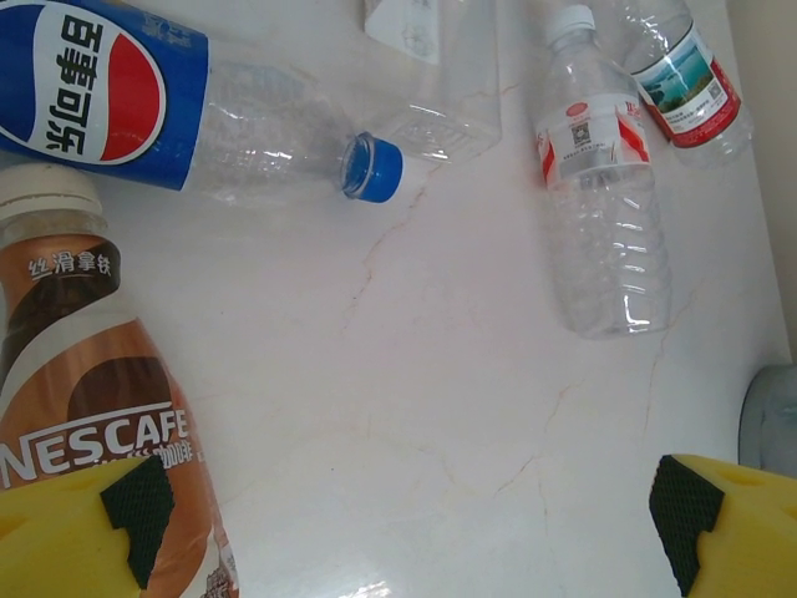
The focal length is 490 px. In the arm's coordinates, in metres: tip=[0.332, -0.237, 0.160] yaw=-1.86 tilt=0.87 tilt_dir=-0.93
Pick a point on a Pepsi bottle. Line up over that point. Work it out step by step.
Pepsi bottle: at (115, 90)
Where the gripper would land: (217, 439)
Gap right in the picture ≈ -0.053 m
Gap up in the picture ≈ 0.112 m
Picture right, in the arm's axes = (cos(yaw), sin(yaw)) = (cos(-1.86), sin(-1.86)) = (-0.285, -0.958)
Picture up, in the arm's axes = (-sin(yaw), cos(yaw)) = (0.958, -0.285)
Move = gap right × picture right + gap up × picture up = -0.053 × (-0.285, -0.958) + 0.112 × (0.958, -0.285) = (0.122, 0.019) m
Goal = tip + move = (0.332, -0.237) + (0.122, 0.019) = (0.454, -0.218) m
Distance to move = √(0.122² + 0.019²) = 0.123 m
Already lined up (within 0.02 m)? 0.123 ≥ 0.02, so no
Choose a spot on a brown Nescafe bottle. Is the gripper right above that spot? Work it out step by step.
Brown Nescafe bottle: at (90, 393)
Where the gripper would land: (217, 439)
Gap right in the picture ≈ -0.050 m
Gap up in the picture ≈ 0.017 m
Picture right, in the arm's axes = (cos(yaw), sin(yaw)) = (cos(-1.86), sin(-1.86)) = (-0.285, -0.958)
Picture up, in the arm's axes = (-sin(yaw), cos(yaw)) = (0.958, -0.285)
Move = gap right × picture right + gap up × picture up = -0.050 × (-0.285, -0.958) + 0.017 × (0.958, -0.285) = (0.031, 0.043) m
Goal = tip + move = (0.332, -0.237) + (0.031, 0.043) = (0.363, -0.194) m
Distance to move = √(0.031² + 0.043²) = 0.053 m
Lined up (within 0.02 m)? 0.053 ≥ 0.02, so no
